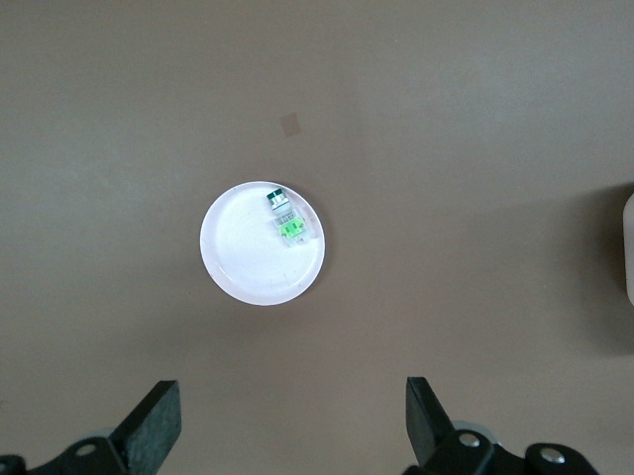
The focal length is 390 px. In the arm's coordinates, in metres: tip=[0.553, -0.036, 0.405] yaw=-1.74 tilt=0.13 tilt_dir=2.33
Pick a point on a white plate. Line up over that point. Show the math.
White plate: at (250, 261)
Spot straight below the gripper: (334, 231)
Gap right in the image ≈ -0.128 m
Gap up in the image ≈ -0.045 m
Image right, in the arm's axes = (cos(yaw), sin(yaw)) = (cos(-1.74), sin(-1.74)) = (-0.168, -0.986)
Image up, in the arm's axes = (-sin(yaw), cos(yaw)) = (0.986, -0.168)
Move = gap right × image right + gap up × image up = -0.128 × (-0.168, -0.986) + (-0.045) × (0.986, -0.168) = (-0.023, 0.134) m
Target = tip + move = (0.553, -0.036) + (-0.023, 0.134) = (0.530, 0.098) m
Distance to move = √((-0.023)² + 0.134²) = 0.136 m
Lined up to begin with (within 0.02 m)? 0.136 ≥ 0.02, so no
